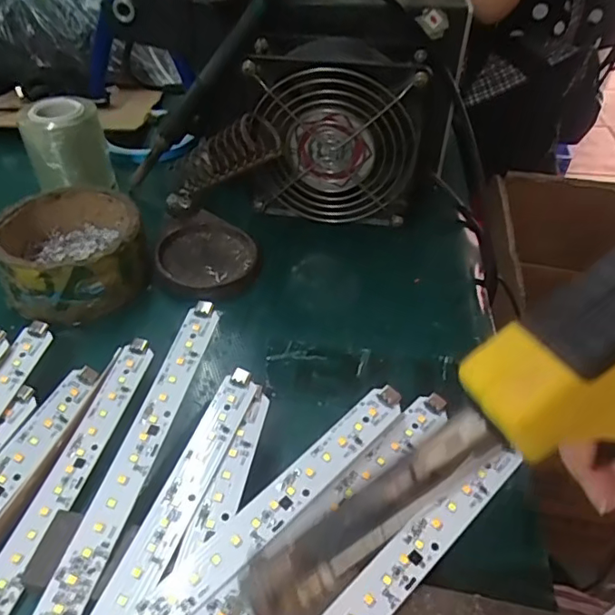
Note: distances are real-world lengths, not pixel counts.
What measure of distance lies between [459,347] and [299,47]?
0.22 metres

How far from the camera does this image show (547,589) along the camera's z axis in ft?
0.74

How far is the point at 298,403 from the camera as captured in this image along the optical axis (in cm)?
28.8

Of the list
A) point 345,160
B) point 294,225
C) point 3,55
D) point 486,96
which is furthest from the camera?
point 486,96

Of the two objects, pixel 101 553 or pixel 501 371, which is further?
pixel 101 553

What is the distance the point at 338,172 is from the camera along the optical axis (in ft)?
1.20

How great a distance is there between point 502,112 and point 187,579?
75.2 cm

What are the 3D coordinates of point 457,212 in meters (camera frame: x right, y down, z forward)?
(0.111, -0.070, 0.394)

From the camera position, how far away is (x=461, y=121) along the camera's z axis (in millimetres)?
373

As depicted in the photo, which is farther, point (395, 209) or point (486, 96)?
point (486, 96)

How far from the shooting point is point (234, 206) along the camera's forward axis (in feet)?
1.29

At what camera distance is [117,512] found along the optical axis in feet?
0.72

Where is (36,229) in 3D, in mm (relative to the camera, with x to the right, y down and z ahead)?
(-178, -51, 351)

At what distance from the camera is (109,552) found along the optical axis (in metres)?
0.21

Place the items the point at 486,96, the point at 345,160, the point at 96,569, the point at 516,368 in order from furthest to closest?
the point at 486,96, the point at 345,160, the point at 96,569, the point at 516,368

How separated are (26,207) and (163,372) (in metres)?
0.16

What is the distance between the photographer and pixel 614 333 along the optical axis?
13.8 centimetres

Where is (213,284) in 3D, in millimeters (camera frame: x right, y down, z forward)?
(-60, -15, 339)

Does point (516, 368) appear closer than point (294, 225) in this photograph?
Yes

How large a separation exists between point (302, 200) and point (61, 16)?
31.3cm

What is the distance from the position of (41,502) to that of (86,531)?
0.114 feet

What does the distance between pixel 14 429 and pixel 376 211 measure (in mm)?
263

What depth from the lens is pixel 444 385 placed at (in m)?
0.29
